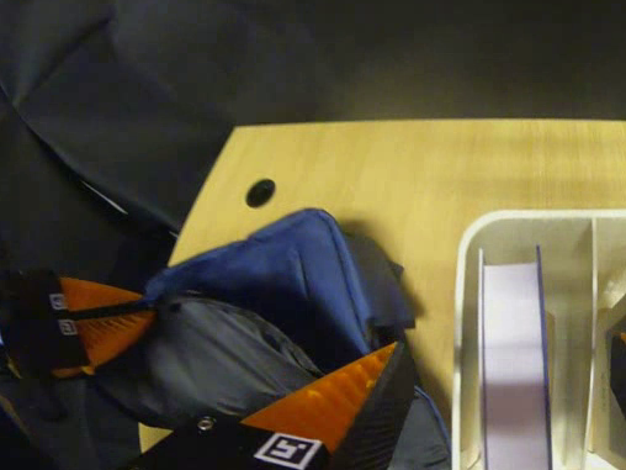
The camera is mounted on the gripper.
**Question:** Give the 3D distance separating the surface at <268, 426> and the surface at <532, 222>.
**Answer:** It's about 21.5 cm.

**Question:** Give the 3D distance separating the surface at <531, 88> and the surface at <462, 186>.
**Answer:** It's about 16.5 cm.

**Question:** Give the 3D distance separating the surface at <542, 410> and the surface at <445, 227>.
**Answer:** It's about 34.4 cm.

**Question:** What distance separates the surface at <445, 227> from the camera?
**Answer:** Estimated at 45.4 cm.

